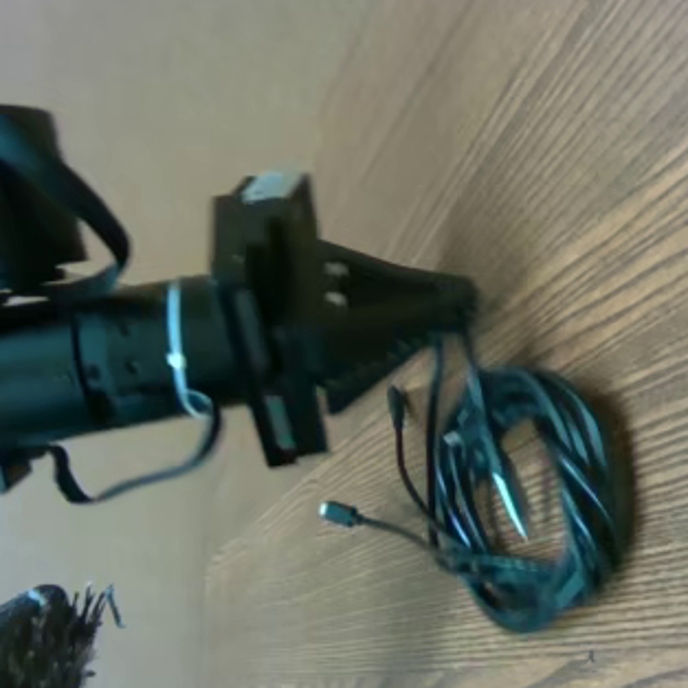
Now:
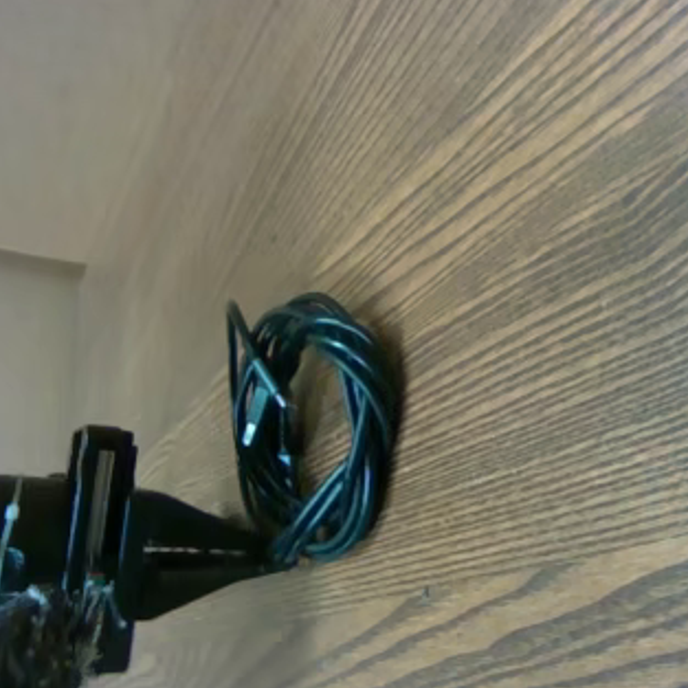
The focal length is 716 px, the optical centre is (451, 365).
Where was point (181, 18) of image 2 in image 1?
[332, 81]
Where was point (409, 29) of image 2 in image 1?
[574, 101]
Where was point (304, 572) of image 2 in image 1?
[457, 622]
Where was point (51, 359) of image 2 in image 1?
hidden
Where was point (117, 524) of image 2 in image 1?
moved
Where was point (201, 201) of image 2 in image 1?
hidden
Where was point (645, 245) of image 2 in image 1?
out of view
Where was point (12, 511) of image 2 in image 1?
moved
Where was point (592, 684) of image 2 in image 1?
out of view
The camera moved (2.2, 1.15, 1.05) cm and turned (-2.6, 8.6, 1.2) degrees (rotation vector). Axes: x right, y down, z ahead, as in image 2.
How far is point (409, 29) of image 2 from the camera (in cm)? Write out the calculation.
Match in image 1: (574, 101)
Lens distortion: small
With the camera's turn undone = (574, 101) rotated by (2.6, -8.6, -1.2) degrees = (461, 66)
Disparity in x = 461 − 409 = 52 px
Pixels from centre = 461 − 451 = 10 px
Depth = (focal length × move right − pixels from centre × move ahead) ÷ disparity = (716 × 2.2 − 10 × 1.05) ÷ 52 = (1575.2 − 10.5) ÷ 52 = 1564.7 ÷ 52 = 30.1 cm
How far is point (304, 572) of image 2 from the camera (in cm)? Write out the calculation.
Match in image 1: (457, 622)
Lens distortion: small
With the camera's turn undone = (457, 622) rotated by (2.6, -8.6, -1.2) degrees = (355, 589)
Disparity in x = 355 − 304 = 51 px
Pixels from centre = 355 − 451 = -96 px
Depth = (focal length × move right − pixels from centre × move ahead) ÷ disparity = (716 × 2.2 − (-96) × 1.05) ÷ 51 = (1575.2 − (-100.8)) ÷ 51 = 1676 ÷ 51 = 32.9 cm
